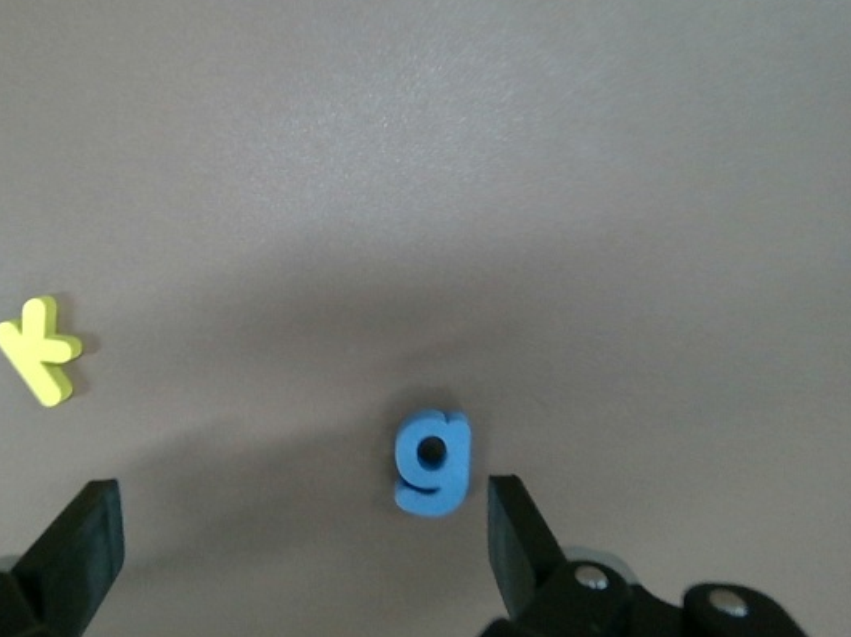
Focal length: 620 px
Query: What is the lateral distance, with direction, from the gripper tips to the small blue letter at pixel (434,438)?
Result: Right by 1.6 inches
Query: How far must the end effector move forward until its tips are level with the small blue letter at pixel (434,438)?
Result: 1.5 inches
